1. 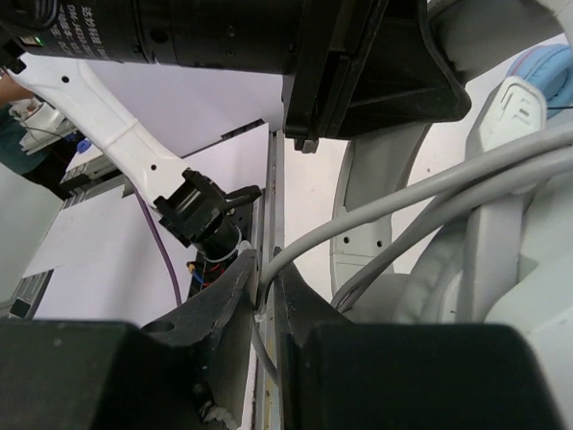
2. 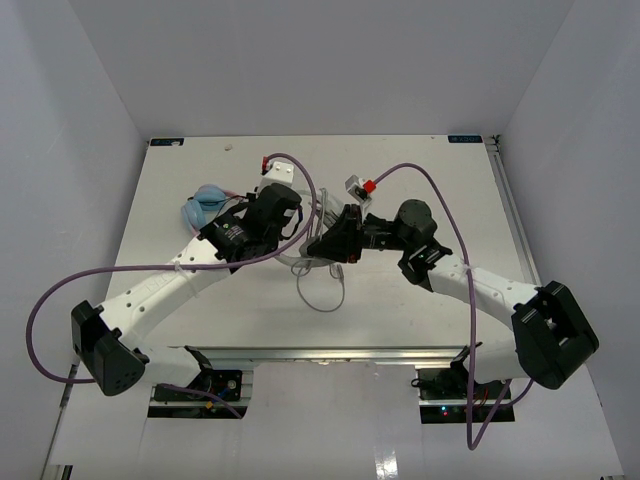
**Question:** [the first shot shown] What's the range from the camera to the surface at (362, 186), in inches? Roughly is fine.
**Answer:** 9 in

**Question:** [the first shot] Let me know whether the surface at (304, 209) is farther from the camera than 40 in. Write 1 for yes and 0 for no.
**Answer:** 0

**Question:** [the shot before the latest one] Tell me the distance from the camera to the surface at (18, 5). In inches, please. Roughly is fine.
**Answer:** 5 in

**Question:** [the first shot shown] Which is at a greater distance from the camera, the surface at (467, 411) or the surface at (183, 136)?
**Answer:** The surface at (183, 136)

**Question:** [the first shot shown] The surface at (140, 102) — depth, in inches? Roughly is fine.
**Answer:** 29 in

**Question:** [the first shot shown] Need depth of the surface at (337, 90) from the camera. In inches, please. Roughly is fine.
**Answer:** 6 in

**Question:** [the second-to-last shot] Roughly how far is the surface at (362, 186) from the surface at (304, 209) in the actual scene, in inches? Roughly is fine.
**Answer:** 13 in

